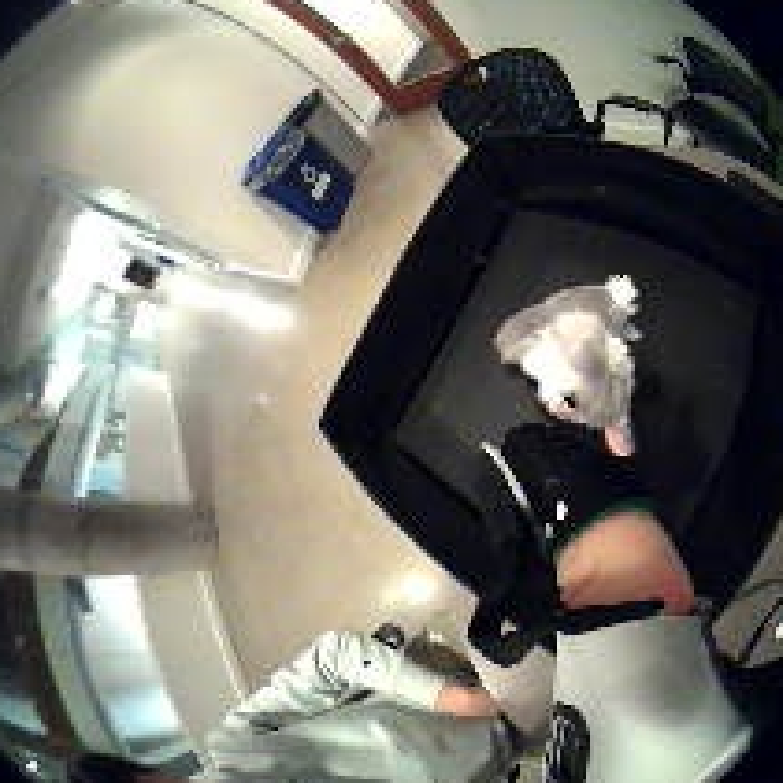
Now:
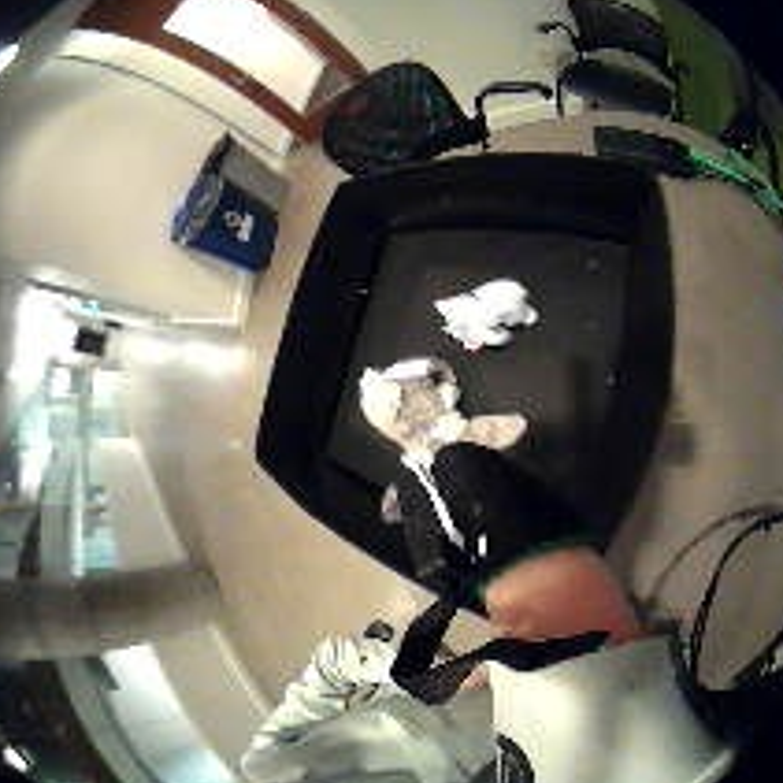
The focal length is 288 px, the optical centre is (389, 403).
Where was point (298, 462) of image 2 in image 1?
[364, 434]
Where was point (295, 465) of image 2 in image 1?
[359, 437]
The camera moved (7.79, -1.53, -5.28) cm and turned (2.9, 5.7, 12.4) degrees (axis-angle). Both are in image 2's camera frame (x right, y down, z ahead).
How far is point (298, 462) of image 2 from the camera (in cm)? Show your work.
In image 1: (364, 434)
Lens distortion: small
Without the rotation = (364, 434) rotated by (-2.9, -5.7, -12.4) degrees = (344, 457)
Shift in x = 344 − 298 = 46 px
Pixels from centre = 344 − 389 = -45 px
Depth = (focal length × move right − pixels from centre × move ahead) ÷ shift = (288 × 7.79 − (-45) × (-5.28)) ÷ 46 = (2243.52 − 237.6) ÷ 46 = 2005.92 ÷ 46 = 43.6 cm
